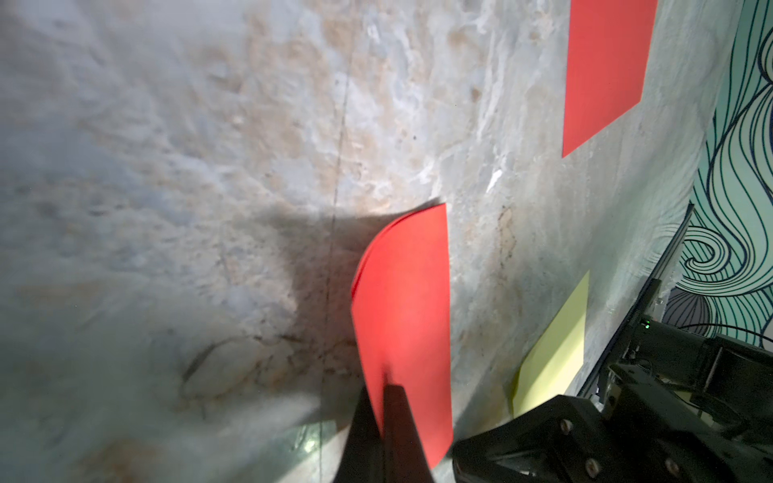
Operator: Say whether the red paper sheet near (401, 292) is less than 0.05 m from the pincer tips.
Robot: yes
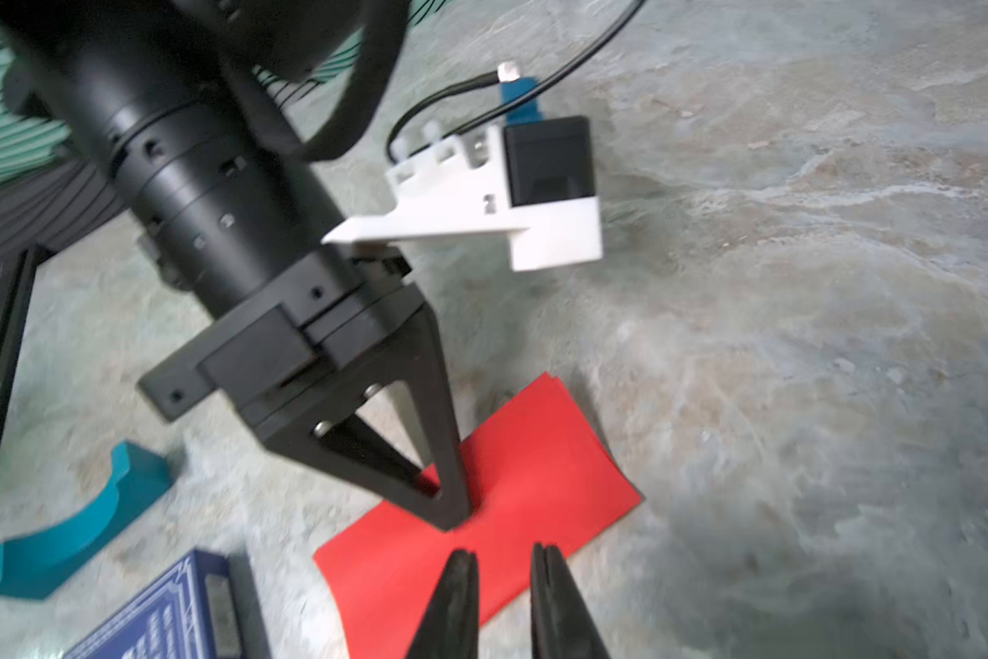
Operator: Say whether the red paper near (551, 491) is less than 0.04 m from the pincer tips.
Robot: no
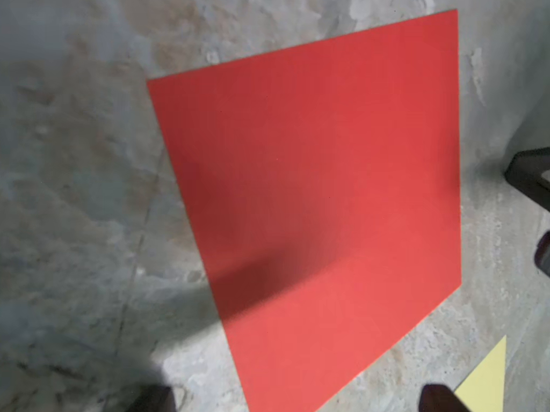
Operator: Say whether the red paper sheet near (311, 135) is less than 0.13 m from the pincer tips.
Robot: yes
